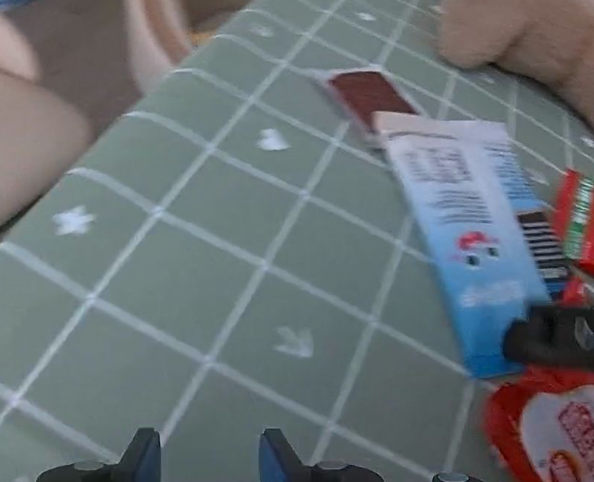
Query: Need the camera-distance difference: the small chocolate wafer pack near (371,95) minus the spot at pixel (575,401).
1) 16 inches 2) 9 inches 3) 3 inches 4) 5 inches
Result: 4) 5 inches
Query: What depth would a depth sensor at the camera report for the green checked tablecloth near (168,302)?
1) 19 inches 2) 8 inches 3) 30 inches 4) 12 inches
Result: 2) 8 inches
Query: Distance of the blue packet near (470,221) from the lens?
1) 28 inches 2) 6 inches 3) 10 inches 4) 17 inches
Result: 3) 10 inches
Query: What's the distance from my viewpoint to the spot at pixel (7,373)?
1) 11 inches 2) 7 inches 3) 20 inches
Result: 2) 7 inches
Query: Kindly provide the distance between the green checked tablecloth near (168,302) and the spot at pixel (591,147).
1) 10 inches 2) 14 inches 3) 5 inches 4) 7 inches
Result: 2) 14 inches
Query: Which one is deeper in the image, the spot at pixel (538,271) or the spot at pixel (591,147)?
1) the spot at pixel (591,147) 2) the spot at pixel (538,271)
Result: 1) the spot at pixel (591,147)
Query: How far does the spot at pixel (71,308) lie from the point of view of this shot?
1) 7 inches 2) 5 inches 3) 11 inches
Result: 1) 7 inches
